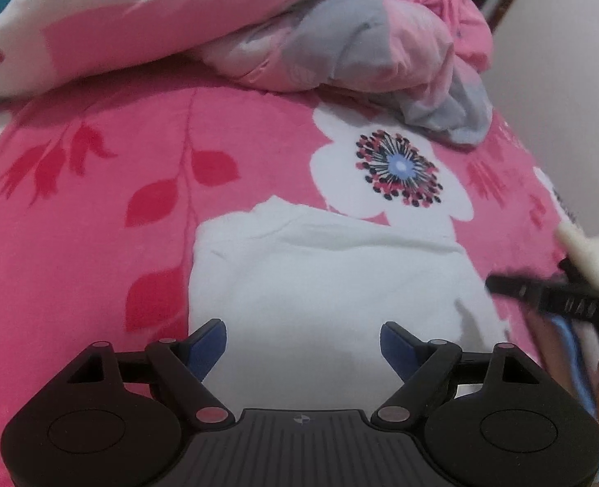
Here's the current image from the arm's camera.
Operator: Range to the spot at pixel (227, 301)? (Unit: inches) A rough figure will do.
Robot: 8 inches
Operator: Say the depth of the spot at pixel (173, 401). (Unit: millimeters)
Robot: 68 millimeters
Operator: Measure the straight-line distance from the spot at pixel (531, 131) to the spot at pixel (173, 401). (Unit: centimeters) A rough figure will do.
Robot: 177 centimeters
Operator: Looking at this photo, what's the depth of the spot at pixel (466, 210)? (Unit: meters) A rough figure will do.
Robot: 0.37 meters
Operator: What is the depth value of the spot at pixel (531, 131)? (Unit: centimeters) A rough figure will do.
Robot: 119 centimeters
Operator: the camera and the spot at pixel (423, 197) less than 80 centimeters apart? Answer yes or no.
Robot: Yes
